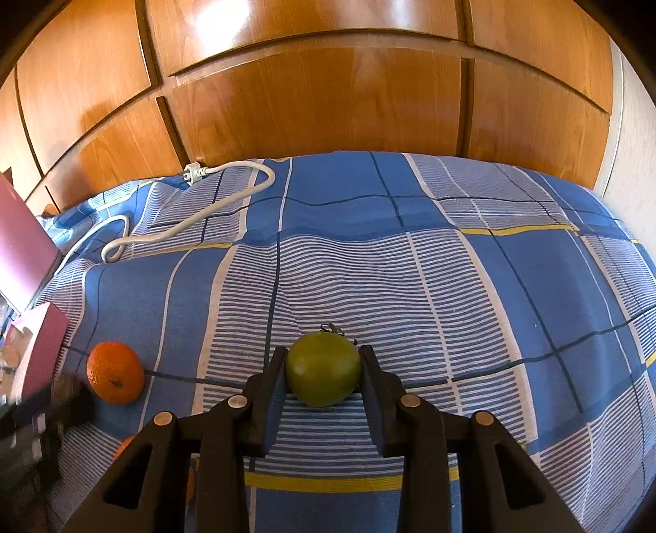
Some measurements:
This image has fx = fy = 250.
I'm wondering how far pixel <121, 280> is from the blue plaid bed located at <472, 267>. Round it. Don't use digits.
twenty-seven centimetres

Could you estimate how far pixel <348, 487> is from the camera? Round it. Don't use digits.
eight centimetres

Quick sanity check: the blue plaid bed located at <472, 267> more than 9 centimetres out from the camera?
yes

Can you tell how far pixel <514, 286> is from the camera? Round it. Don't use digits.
thirteen centimetres

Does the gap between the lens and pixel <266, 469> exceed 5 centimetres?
yes

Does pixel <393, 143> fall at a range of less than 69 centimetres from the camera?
yes

